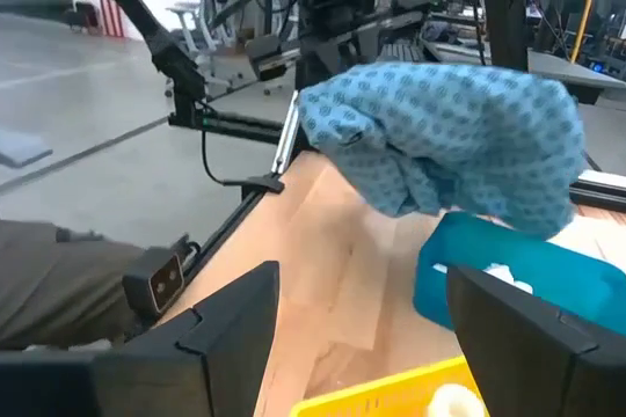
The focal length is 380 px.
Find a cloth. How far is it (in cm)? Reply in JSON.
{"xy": [444, 137], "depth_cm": 30.5}
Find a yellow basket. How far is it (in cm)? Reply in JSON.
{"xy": [398, 395], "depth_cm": 25.8}
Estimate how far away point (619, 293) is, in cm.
36.2
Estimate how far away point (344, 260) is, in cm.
44.6
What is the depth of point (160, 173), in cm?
229.4
